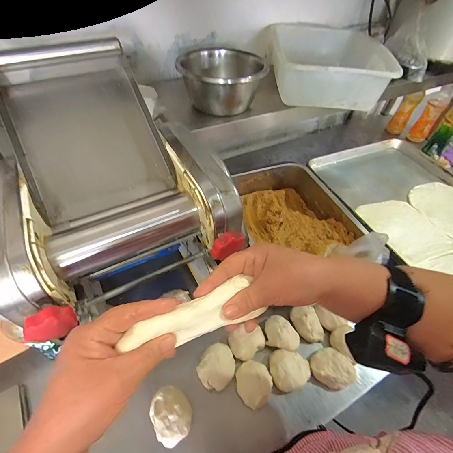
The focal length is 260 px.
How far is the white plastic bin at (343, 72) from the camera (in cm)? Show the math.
Edge pixels: (272, 63), (402, 72)
Real size: about 33.2 cm
Size in pixels = sqrt((402 - 272)^2 + (72 - 63)^2) = 130 px
Distance = focal length * real size / size in pixels = 260 * 33.2 / 130 = 66.4 cm
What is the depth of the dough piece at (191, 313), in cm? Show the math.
Edge pixels: (115, 347), (251, 282)
Real size: about 14.2 cm
Size in pixels = sqrt((251 - 115)^2 + (347 - 282)^2) = 151 px
Distance = focal length * real size / size in pixels = 260 * 14.2 / 151 = 24.5 cm
